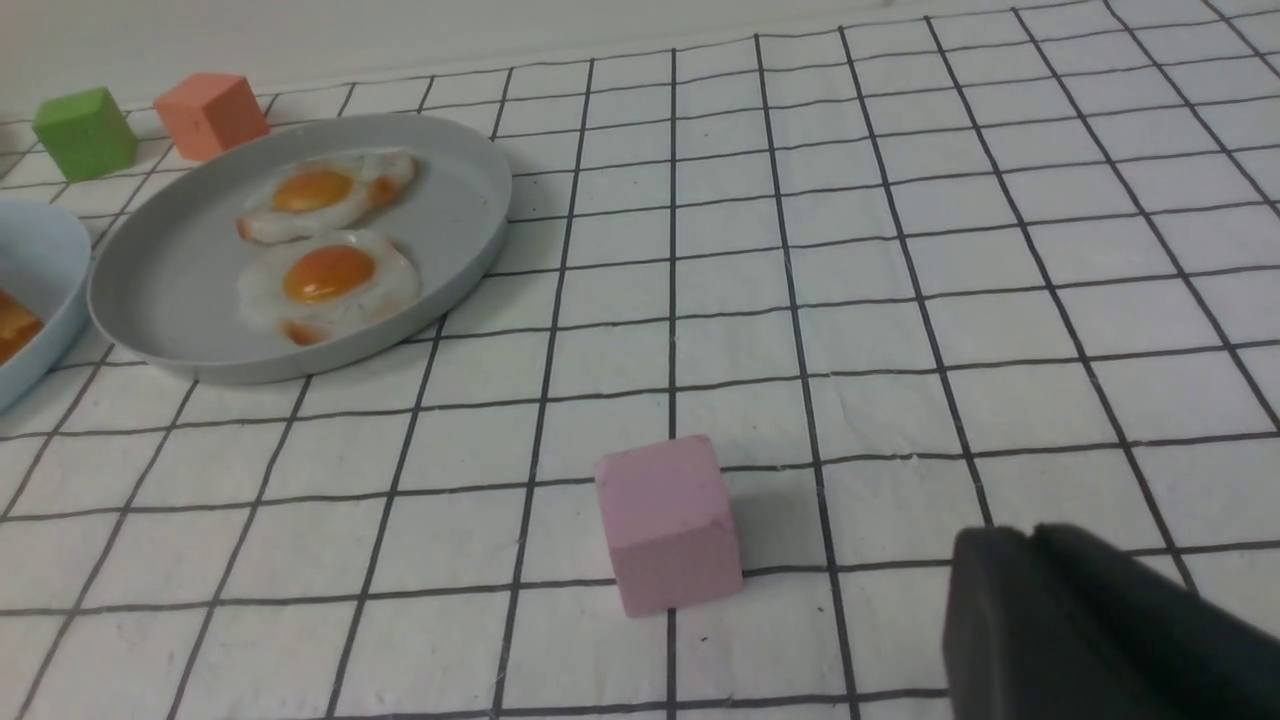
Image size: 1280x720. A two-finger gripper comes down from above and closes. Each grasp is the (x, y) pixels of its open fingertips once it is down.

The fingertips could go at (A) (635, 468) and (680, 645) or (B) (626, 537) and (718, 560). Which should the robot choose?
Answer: A

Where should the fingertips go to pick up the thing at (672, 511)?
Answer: [[576, 566], [766, 525]]

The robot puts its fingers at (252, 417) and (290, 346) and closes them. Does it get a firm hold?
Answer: Yes

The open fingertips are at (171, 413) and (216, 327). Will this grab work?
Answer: No

